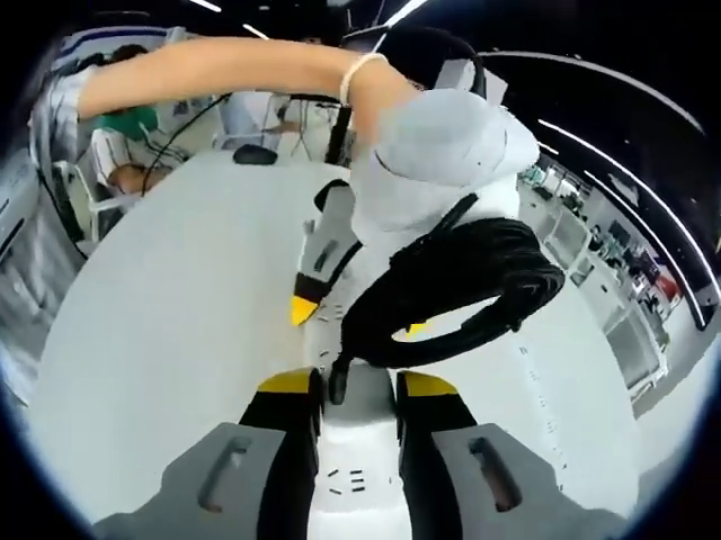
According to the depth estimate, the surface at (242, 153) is 41.7 centimetres from the camera.
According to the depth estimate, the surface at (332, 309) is 21.2 centimetres from the camera.
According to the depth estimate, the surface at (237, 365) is 16.9 centimetres from the camera.
